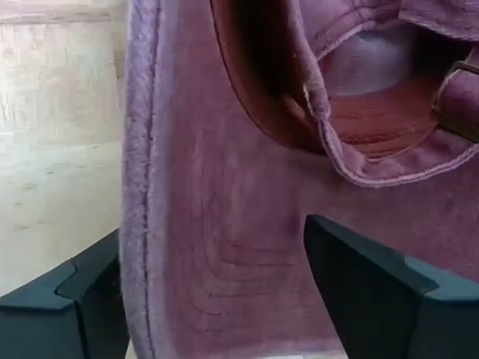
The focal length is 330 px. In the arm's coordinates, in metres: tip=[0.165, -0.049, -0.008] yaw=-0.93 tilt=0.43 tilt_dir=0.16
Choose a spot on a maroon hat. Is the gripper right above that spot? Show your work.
Maroon hat: at (309, 103)
Spot straight below the gripper: (233, 234)
Offset right in the image ≈ 0.014 m
Offset up in the image ≈ 0.038 m
Image right, in the arm's axes = (cos(yaw), sin(yaw)) = (cos(-0.93), sin(-0.93)) = (0.598, -0.802)
Image up, in the arm's axes = (-sin(yaw), cos(yaw)) = (0.802, 0.598)
Move = offset right × image right + offset up × image up = 0.014 × (0.598, -0.802) + 0.038 × (0.802, 0.598) = (0.039, 0.011) m
Goal = tip + move = (0.165, -0.049) + (0.039, 0.011) = (0.204, -0.038) m
Length of the move = √(0.039² + 0.011²) = 0.041 m
Lined up (within 0.02 m)? 0.041 ≥ 0.02, so no
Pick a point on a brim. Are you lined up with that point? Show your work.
Brim: at (226, 189)
Spot straight below the gripper: (233, 234)
Offset right in the image ≈ -0.006 m
Offset up in the image ≈ 0.015 m
Image right, in the arm's axes = (cos(yaw), sin(yaw)) = (cos(-0.93), sin(-0.93)) = (0.598, -0.802)
Image up, in the arm's axes = (-sin(yaw), cos(yaw)) = (0.802, 0.598)
Move = offset right × image right + offset up × image up = -0.006 × (0.598, -0.802) + 0.015 × (0.802, 0.598) = (0.008, 0.014) m
Goal = tip + move = (0.165, -0.049) + (0.008, 0.014) = (0.173, -0.035) m
Length of the move = √(0.008² + 0.014²) = 0.016 m
Lined up (within 0.02 m)? 0.016 < 0.02, so yes
